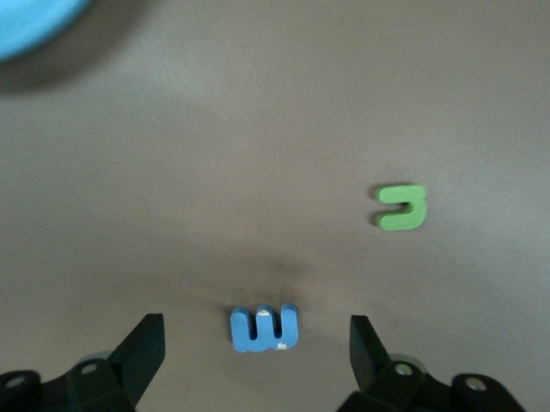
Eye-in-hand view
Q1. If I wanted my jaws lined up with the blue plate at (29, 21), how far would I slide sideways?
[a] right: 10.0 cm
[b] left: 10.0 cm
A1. b

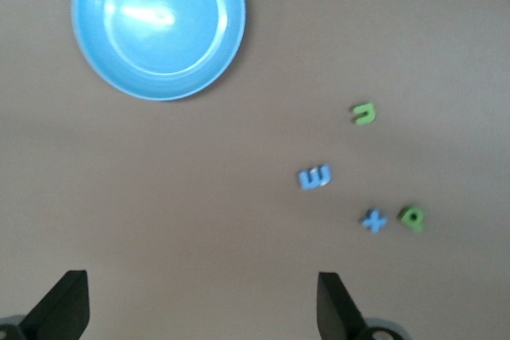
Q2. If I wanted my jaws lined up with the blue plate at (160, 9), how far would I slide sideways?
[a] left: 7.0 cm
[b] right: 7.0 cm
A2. a

